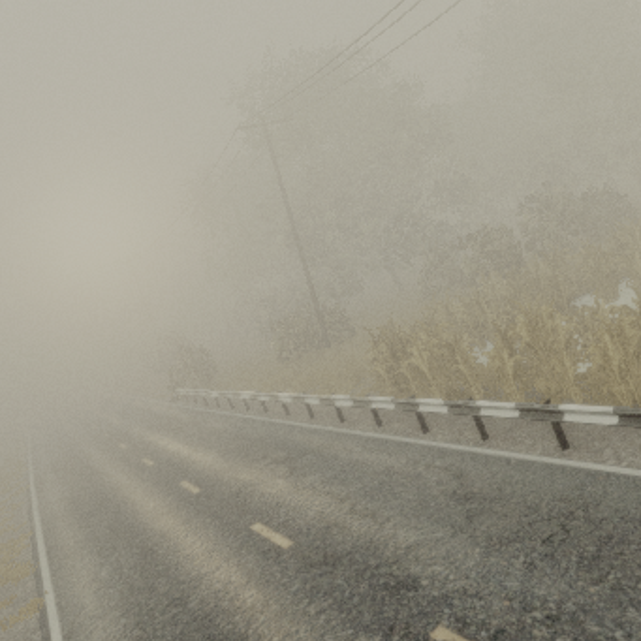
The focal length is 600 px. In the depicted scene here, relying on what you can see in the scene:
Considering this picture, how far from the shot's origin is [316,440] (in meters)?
16.4

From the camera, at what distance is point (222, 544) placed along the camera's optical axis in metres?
12.3

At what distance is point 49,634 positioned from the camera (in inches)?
482

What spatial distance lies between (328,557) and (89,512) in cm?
1164

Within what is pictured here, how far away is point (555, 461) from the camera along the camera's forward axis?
991 centimetres

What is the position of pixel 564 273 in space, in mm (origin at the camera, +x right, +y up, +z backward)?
(8230, 1662, -19786)

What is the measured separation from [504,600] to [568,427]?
4.85 meters

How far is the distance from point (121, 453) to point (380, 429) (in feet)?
46.5

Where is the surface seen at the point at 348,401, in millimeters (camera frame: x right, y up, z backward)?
(794, -1989, -16356)

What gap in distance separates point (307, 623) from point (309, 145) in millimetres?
30299

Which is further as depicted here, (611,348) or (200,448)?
(200,448)

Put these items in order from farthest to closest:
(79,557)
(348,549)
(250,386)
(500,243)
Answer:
1. (250,386)
2. (500,243)
3. (79,557)
4. (348,549)

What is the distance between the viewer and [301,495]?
12.9 metres

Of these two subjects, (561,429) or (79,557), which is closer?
(561,429)

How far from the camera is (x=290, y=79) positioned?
33.6m

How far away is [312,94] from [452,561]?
3187cm

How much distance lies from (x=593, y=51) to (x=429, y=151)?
11.4 meters

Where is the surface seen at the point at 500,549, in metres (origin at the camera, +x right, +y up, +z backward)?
(2.33, -2.84, -8.15)

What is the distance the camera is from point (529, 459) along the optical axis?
10.4 metres

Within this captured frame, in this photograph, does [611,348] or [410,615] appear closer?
[410,615]

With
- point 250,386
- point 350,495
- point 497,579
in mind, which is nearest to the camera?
point 497,579
